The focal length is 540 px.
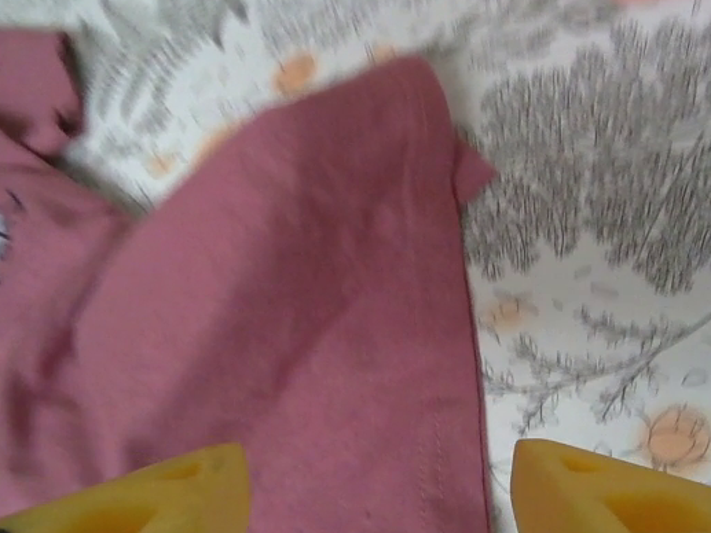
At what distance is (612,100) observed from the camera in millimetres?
201

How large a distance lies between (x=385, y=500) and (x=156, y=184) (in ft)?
0.617

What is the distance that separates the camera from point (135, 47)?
31.1 centimetres

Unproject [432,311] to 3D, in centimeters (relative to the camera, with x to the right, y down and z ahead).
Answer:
(2.9, 1.7, 20.4)

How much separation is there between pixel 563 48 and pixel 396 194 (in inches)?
3.61

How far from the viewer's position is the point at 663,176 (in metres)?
0.187

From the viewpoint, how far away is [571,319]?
0.612 ft

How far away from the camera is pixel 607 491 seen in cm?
7.0

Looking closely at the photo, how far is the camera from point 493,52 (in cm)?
22.5

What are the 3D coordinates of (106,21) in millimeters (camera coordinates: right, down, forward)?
(-151, -149, 326)

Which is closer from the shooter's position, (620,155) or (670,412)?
(670,412)

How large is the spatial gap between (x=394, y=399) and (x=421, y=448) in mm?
20

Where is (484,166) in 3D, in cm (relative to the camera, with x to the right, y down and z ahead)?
(5.2, -4.0, 21.3)

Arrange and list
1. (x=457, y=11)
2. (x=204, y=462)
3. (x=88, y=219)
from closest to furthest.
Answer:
(x=204, y=462) → (x=457, y=11) → (x=88, y=219)

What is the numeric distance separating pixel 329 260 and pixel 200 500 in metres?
0.135

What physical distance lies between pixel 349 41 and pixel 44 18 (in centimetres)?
22.7

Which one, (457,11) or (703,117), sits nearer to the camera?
(703,117)

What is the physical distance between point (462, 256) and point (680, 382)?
3.34 inches

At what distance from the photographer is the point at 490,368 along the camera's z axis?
19.2cm

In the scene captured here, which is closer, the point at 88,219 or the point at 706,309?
the point at 706,309

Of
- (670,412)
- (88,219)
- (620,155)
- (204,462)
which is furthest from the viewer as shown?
(88,219)

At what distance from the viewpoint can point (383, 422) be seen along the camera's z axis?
7.92 inches

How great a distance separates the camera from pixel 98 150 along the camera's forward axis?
11.76 inches
